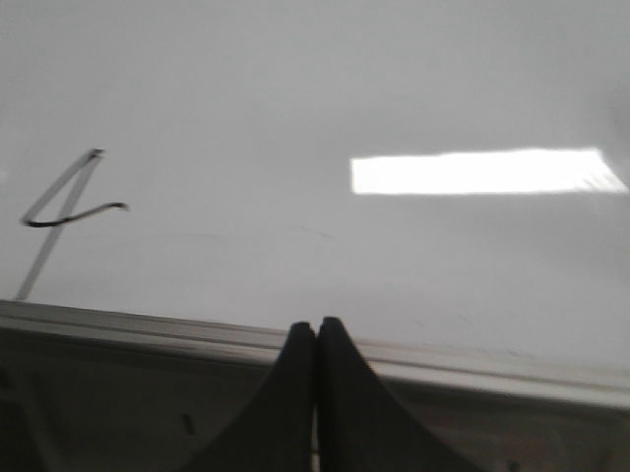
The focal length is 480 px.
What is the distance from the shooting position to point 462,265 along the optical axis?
25.9 centimetres

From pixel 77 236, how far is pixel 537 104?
0.969 feet

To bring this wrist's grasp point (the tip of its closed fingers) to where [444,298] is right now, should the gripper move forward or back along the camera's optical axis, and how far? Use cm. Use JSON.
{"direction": "forward", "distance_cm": 13.7}

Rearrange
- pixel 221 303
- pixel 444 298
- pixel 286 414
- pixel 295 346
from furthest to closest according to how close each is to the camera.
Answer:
1. pixel 221 303
2. pixel 444 298
3. pixel 295 346
4. pixel 286 414

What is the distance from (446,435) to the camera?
12.20 inches

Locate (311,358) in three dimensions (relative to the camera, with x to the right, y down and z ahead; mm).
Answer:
(-1, 26, 94)

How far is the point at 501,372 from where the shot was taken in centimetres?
23.4

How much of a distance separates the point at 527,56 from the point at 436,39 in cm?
5.6

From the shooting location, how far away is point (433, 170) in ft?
0.927

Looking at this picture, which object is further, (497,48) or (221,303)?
(497,48)

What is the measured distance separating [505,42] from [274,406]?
0.293m

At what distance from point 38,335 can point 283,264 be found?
154 mm

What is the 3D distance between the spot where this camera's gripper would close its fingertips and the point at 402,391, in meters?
0.143

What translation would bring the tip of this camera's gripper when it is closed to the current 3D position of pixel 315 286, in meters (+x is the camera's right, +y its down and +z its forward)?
(-0.003, 0.002, 0.153)

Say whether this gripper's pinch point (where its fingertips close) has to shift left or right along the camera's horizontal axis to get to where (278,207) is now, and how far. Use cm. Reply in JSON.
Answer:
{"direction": "left", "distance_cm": 2.6}

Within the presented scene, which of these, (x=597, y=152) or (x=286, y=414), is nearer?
(x=286, y=414)

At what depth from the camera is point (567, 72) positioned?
28.6cm

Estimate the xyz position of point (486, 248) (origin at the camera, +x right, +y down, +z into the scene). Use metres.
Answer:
(0.090, 0.012, 0.260)

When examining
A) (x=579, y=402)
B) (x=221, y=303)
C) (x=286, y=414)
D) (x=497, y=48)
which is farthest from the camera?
(x=497, y=48)

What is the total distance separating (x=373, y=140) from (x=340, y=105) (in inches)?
1.35

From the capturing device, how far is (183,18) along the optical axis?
367 mm

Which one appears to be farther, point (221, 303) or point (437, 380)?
point (221, 303)

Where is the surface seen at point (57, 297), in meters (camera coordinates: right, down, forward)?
(-0.161, 0.044, 0.299)

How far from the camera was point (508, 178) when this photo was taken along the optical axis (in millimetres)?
272

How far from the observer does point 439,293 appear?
256mm

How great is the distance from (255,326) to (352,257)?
67mm

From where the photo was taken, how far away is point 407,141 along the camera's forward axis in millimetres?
293
